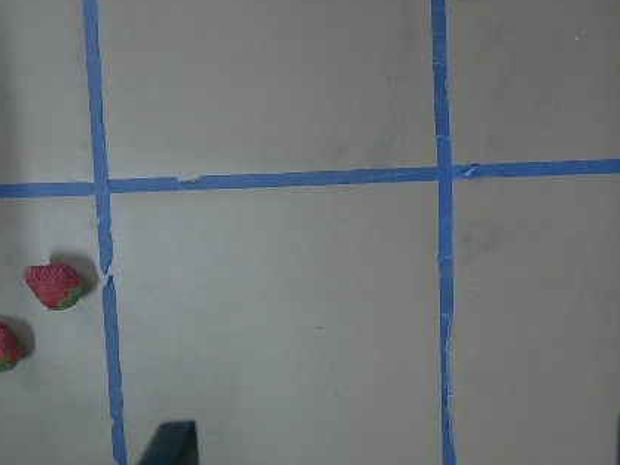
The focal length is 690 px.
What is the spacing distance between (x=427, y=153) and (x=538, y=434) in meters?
0.22

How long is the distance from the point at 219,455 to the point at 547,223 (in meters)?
0.29

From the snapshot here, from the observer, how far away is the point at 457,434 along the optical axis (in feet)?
1.68

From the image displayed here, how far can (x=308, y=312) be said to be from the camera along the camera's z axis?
504 mm

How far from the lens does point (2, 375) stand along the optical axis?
531 millimetres

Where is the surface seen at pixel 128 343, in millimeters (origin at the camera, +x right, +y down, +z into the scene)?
(-132, 81, 519)

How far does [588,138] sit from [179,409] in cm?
35.3

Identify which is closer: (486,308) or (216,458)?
(486,308)

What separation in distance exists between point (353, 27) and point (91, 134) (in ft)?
0.65

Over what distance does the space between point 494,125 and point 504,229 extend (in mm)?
74

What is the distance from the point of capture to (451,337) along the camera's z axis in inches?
19.65

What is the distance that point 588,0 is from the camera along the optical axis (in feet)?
1.48

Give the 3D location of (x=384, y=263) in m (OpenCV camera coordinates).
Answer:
(0.053, 0.022, 0.494)

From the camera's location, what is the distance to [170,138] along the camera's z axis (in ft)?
1.61

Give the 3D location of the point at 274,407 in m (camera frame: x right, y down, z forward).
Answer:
(-0.026, 0.128, 0.518)

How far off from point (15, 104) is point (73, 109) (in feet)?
0.14

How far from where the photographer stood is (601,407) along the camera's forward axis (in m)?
0.50

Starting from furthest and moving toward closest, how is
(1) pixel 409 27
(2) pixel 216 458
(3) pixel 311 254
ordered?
(2) pixel 216 458, (3) pixel 311 254, (1) pixel 409 27

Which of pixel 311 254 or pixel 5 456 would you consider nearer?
pixel 311 254

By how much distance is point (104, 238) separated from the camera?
507 millimetres

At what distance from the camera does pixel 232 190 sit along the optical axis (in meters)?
0.49

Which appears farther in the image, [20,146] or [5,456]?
[5,456]

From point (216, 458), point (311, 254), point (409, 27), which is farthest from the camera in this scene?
point (216, 458)
